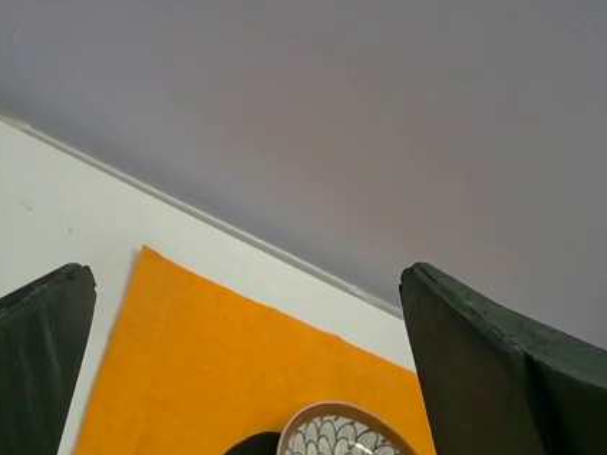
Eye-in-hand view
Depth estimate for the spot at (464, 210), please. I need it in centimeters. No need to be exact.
82 cm
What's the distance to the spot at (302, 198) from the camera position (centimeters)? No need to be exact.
80 cm
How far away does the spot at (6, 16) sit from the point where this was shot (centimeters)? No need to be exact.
65 cm
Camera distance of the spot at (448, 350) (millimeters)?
118 mm
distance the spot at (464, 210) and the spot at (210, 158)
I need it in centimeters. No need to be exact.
37 cm
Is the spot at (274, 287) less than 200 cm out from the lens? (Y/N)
Y
